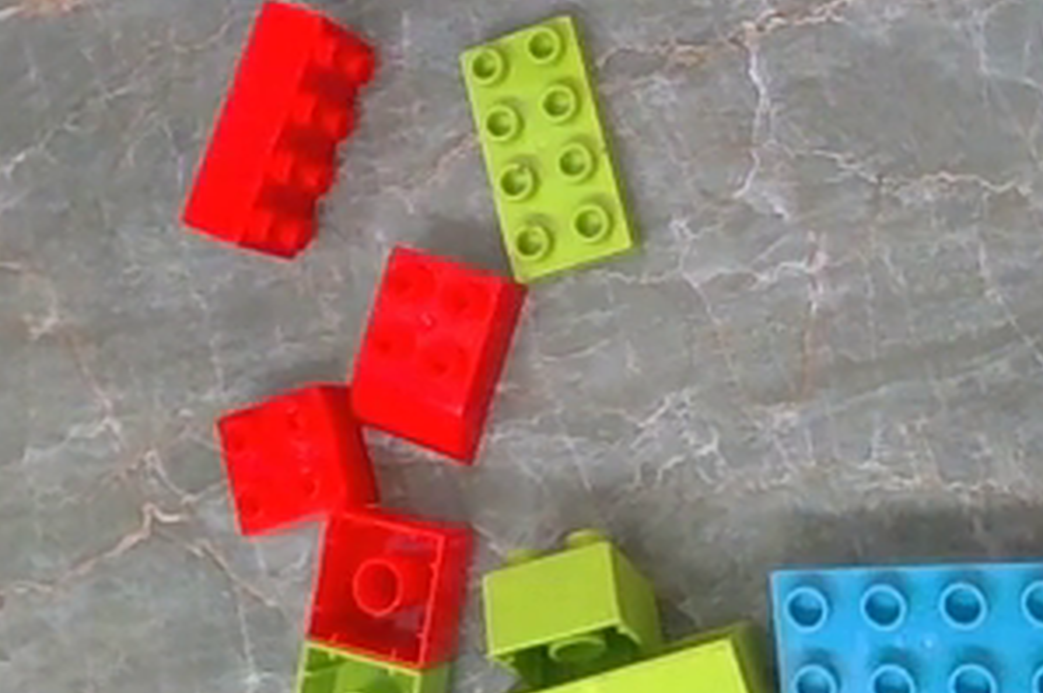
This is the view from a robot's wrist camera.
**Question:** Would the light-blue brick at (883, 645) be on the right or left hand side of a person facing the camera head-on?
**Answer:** left

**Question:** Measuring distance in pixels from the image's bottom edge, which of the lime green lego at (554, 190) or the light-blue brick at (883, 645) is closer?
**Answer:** the light-blue brick

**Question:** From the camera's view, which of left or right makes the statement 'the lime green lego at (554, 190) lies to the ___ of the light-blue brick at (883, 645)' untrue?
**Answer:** right

